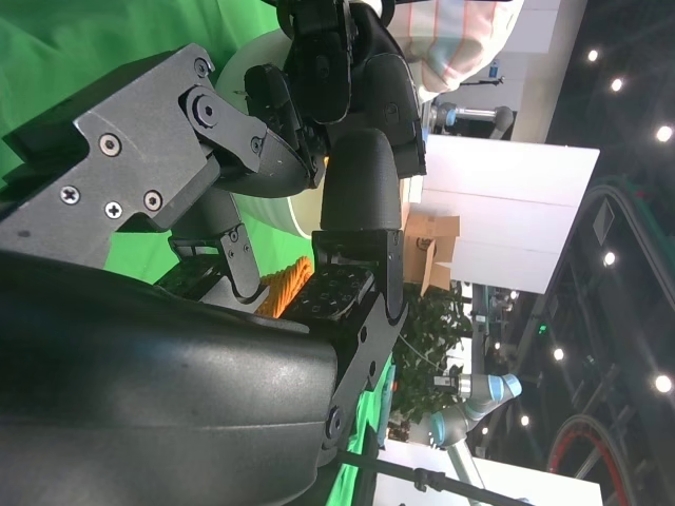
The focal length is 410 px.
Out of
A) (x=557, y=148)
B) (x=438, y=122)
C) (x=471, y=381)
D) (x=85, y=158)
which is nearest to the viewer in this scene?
(x=85, y=158)

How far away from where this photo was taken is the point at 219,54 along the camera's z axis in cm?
36.8

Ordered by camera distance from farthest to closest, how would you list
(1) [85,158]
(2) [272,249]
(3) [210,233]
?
(2) [272,249]
(3) [210,233]
(1) [85,158]

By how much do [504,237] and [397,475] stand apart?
2042 mm

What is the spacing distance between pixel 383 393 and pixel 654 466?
297.4 cm

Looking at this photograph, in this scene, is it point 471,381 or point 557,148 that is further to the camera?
point 557,148

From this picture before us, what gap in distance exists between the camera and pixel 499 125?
2636 mm

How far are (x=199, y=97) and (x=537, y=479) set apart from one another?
2.101 m

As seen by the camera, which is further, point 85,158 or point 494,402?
point 494,402

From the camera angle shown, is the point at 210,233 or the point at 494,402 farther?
the point at 494,402

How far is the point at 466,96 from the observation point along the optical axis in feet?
15.230

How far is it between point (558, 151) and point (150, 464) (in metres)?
2.510

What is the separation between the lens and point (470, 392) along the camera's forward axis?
4.032 feet

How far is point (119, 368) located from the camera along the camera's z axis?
0.066 m

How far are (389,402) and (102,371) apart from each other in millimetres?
1706

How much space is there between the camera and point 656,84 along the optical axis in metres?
3.771

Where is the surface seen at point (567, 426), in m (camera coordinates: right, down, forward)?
(2.449, 1.902, 4.428)

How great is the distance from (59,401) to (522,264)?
113.08 inches

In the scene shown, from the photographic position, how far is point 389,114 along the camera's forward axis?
0.250 meters

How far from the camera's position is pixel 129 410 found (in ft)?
0.219

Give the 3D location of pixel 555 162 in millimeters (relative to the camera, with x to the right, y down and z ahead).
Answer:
(1164, -489, 2238)

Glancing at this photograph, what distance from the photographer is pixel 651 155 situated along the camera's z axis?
3.720 m

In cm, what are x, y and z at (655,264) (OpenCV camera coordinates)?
(246.6, 9.6, 320.8)
